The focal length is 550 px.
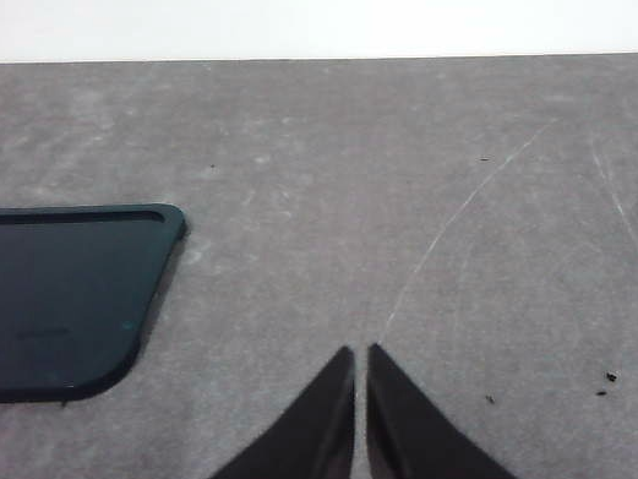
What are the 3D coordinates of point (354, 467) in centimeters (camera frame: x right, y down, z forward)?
(1.5, 9.3, 22.6)

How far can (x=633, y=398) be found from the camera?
0.804ft

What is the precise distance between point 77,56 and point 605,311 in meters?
0.644

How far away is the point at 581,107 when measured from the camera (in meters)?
0.529

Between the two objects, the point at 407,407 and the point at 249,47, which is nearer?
the point at 407,407

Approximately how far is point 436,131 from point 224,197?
20.5cm

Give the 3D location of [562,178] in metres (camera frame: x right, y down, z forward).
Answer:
(0.187, -0.047, 0.413)

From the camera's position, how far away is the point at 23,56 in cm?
68.3

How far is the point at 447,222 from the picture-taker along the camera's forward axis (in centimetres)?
37.1

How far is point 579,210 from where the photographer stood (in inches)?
14.80

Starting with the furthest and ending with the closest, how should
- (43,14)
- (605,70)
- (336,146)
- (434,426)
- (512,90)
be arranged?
(43,14) > (605,70) > (512,90) > (336,146) > (434,426)

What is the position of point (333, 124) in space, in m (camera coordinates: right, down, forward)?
(0.014, -0.107, 0.511)

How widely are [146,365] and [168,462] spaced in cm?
5.8

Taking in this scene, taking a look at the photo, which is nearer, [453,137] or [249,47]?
[453,137]

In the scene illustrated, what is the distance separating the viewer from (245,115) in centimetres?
53.3

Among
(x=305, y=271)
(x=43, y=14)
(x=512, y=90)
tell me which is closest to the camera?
(x=305, y=271)

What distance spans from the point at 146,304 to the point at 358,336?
116mm

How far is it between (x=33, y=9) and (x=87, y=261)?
0.455 metres

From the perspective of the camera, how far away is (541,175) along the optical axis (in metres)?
0.418

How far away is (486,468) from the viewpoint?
0.243 feet

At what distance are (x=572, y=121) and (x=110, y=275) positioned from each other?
416 millimetres

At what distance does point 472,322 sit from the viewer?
0.289 metres

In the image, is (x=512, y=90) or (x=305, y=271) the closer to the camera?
(x=305, y=271)
